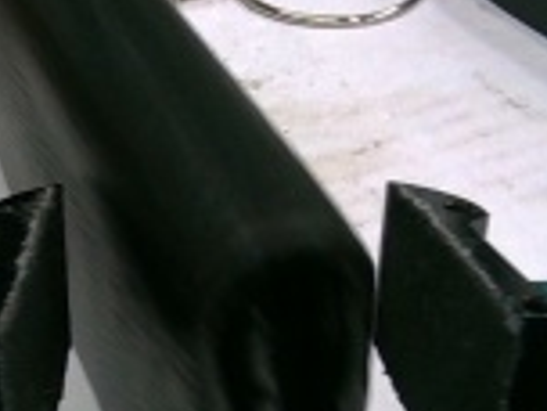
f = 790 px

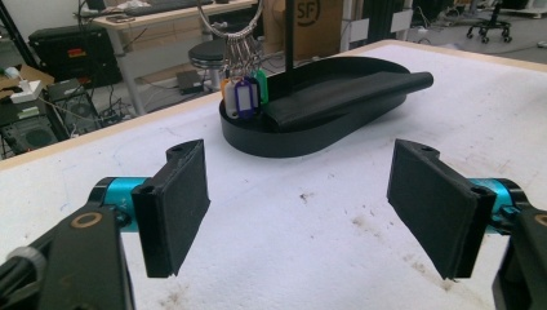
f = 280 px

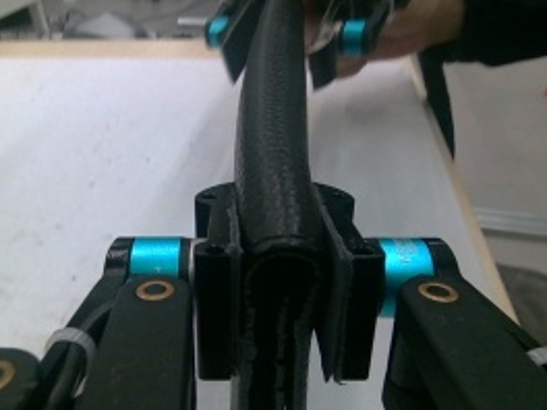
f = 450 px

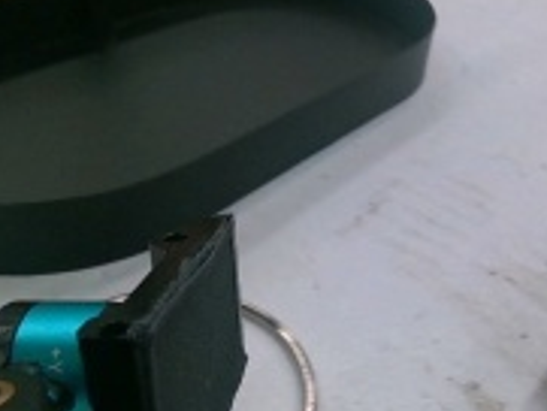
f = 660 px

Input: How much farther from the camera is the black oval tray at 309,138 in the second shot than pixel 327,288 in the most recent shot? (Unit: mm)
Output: 61 millimeters.
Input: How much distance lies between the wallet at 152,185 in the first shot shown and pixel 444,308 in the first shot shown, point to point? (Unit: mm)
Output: 37 millimeters.
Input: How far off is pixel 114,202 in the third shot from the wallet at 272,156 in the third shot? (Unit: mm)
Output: 192 millimeters.
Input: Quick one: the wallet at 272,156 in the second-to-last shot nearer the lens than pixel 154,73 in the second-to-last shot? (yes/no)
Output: Yes.
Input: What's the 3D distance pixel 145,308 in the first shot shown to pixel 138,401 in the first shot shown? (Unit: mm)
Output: 34 millimeters.
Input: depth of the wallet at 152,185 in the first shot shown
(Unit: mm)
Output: 95 millimeters.
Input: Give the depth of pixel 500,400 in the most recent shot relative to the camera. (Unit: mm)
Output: 192 millimeters.
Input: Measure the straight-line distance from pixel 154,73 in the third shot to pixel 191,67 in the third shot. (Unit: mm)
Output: 37 millimeters.
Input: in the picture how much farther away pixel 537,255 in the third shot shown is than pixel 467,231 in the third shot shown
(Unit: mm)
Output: 1021 millimeters.
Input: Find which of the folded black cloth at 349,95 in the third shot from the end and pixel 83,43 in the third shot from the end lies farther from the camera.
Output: Pixel 83,43 in the third shot from the end.
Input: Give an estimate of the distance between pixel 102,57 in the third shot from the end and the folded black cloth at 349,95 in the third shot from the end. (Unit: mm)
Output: 2555 millimeters.
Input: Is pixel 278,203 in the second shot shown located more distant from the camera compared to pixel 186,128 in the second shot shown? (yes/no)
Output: No.
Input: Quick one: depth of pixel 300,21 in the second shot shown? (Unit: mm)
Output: 2453 millimeters.
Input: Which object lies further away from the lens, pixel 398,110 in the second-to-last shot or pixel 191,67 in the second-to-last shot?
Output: Pixel 191,67 in the second-to-last shot.
